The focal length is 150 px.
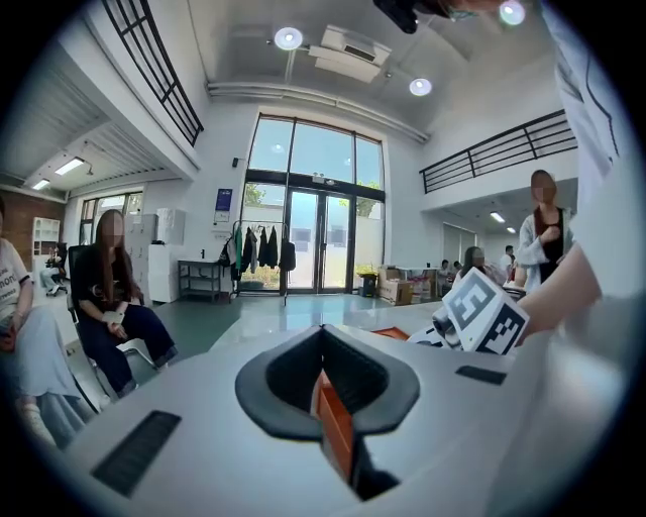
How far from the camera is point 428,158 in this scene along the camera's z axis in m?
3.55

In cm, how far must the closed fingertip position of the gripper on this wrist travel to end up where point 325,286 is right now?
345.1

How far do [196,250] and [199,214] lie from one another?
70.1 cm

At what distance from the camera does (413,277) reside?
3304 millimetres

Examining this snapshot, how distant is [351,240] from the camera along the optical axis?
140.29 inches

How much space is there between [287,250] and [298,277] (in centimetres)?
74.2

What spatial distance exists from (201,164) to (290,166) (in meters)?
1.91

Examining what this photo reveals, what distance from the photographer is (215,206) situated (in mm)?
2507

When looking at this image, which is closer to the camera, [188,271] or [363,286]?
[188,271]

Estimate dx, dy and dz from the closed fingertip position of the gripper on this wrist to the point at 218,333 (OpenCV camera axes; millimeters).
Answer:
(-1203, 874, 1345)

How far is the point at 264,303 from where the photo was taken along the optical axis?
8.675 ft

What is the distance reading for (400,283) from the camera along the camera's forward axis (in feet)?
9.23

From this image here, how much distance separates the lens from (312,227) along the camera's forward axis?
11.045ft

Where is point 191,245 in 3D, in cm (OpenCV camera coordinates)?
(-248.6, -15.8, 239.1)

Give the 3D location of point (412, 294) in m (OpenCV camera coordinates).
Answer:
(1.949, 0.864, 2.932)

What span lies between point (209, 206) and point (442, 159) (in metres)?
5.77

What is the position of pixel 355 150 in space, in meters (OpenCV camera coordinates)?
(0.913, -2.750, 3.552)

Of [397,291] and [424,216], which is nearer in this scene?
[397,291]

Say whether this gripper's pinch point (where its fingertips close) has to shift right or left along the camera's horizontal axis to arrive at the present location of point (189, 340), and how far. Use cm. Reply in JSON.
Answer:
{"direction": "left", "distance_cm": 140.0}

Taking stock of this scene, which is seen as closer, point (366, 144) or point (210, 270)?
point (210, 270)

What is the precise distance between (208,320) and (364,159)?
4.82m

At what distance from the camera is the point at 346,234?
3.59m

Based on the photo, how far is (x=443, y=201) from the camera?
126.49 inches

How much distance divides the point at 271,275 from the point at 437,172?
5.13 metres

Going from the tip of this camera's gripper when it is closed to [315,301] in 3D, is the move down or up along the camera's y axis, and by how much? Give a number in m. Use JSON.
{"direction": "down", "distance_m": 0.891}
